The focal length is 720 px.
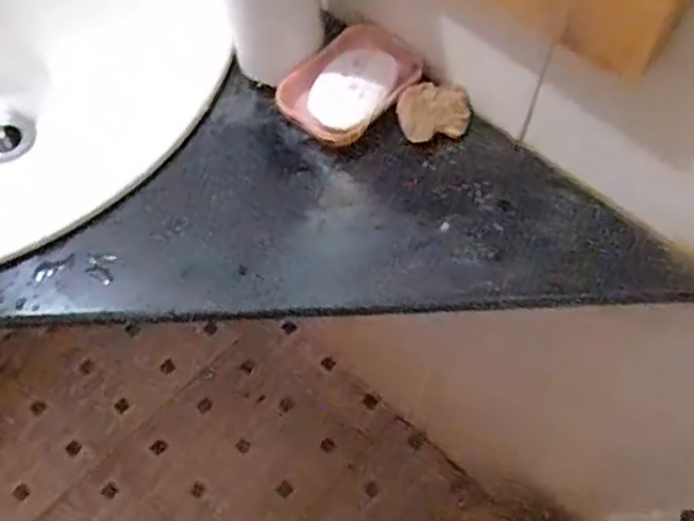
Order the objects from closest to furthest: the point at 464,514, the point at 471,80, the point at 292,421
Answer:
the point at 471,80
the point at 464,514
the point at 292,421

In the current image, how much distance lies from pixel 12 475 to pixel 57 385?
0.160 metres

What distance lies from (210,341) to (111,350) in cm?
17.5

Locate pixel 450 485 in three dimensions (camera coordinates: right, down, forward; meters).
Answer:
(0.161, 0.352, 1.121)

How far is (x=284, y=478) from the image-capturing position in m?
1.194

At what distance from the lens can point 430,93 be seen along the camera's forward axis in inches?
20.60

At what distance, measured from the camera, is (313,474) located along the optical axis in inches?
46.92

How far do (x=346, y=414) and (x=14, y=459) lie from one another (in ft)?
1.839

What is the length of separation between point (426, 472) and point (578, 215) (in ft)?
2.410

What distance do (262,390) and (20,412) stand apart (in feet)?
1.336

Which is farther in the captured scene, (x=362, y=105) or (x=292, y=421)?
(x=292, y=421)

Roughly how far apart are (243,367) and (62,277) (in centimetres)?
78.0

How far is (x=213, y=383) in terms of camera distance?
1238mm

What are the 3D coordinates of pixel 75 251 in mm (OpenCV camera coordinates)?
(-186, -6, 492)

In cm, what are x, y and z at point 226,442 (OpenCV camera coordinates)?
(-20.3, 30.6, 120.7)

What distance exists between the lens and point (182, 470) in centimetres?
119.5

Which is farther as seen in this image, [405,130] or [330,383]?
[330,383]

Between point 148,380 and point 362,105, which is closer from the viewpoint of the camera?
point 362,105

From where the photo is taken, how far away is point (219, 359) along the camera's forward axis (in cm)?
124.4

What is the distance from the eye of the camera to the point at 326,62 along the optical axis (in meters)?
0.533

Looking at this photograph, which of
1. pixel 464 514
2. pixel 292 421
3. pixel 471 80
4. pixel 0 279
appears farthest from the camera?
pixel 292 421

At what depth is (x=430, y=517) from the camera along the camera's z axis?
111.9 centimetres

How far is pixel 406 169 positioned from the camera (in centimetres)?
52.1
